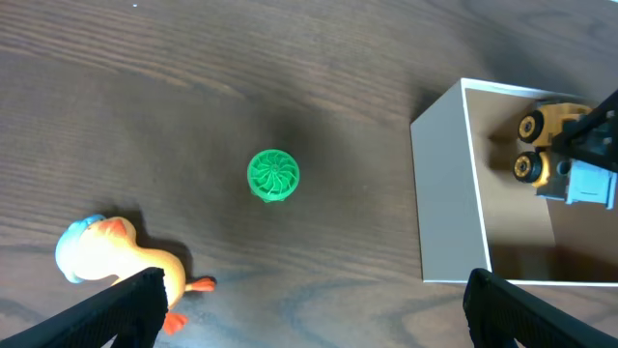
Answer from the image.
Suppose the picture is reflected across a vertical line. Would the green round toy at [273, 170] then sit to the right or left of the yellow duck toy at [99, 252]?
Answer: left
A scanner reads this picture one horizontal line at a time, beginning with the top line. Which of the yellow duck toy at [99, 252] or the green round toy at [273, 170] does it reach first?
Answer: the green round toy
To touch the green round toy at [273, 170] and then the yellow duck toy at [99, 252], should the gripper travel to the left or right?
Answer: left
